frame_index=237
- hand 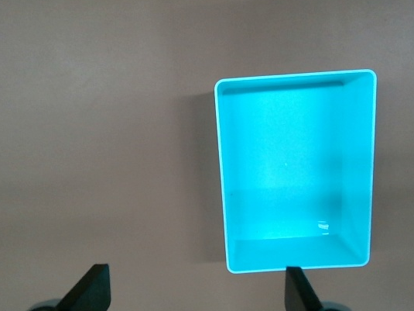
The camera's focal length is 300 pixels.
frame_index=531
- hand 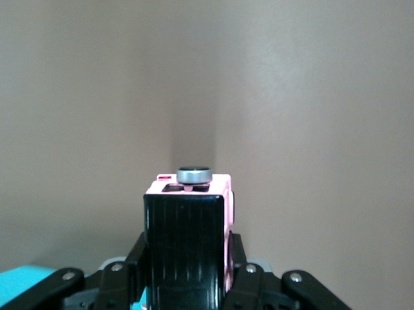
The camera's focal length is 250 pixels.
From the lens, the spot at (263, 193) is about 26.1 cm away.
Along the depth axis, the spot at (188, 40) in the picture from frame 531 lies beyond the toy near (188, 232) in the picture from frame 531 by 14.3 cm.
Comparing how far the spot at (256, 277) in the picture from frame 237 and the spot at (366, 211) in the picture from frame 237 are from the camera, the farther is the spot at (256, 277) in the picture from frame 237.
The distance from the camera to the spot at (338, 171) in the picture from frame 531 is 25.6 cm.
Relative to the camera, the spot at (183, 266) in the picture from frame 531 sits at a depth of 12.9 cm.
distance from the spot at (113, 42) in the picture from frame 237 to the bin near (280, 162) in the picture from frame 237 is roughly 34.9 cm
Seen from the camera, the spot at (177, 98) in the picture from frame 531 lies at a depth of 27.2 cm.
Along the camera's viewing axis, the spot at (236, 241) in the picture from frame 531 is 14.5 cm out.
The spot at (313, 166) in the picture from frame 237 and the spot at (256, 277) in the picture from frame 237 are 23.7 cm apart.
